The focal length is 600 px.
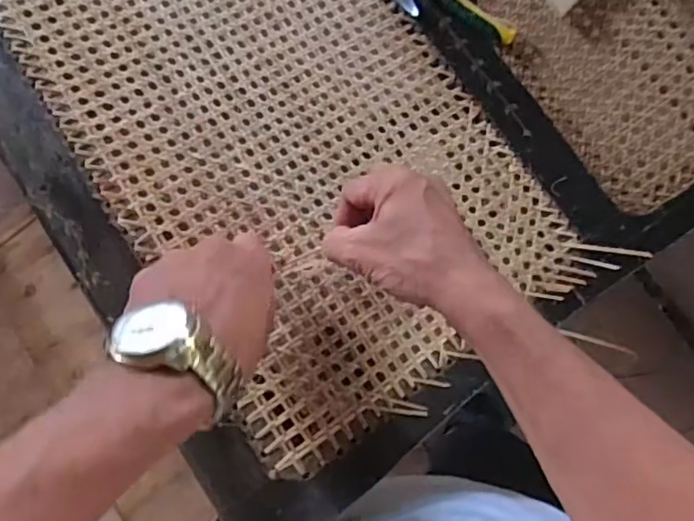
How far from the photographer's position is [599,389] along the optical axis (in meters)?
0.31

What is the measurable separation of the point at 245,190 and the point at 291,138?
0.06m

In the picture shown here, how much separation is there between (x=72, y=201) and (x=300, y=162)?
175 mm

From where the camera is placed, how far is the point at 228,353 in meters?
0.32

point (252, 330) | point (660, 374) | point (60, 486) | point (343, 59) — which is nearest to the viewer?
point (60, 486)

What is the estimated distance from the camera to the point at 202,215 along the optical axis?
45.9 centimetres

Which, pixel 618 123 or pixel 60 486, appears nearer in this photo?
pixel 60 486

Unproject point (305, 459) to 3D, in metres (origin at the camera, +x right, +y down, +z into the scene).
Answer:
(-0.028, 0.137, 0.426)

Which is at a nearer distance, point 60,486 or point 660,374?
point 60,486

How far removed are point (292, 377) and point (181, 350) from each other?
14.7 cm

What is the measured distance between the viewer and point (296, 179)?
0.48 metres

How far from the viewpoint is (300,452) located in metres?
0.43

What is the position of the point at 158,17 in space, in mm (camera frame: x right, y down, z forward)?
(-157, -203, 493)

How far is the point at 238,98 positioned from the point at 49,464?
0.32m

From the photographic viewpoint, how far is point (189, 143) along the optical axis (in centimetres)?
47.1

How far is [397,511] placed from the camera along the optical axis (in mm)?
462

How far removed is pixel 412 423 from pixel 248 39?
0.34 m

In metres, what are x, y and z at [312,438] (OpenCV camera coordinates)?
(-0.024, 0.123, 0.429)

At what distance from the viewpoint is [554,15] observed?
497mm

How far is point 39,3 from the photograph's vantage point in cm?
47.8

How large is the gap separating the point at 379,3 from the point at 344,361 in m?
0.32

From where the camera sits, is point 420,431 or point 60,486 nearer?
point 60,486

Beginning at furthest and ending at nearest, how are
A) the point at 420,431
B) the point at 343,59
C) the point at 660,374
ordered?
the point at 660,374 → the point at 343,59 → the point at 420,431
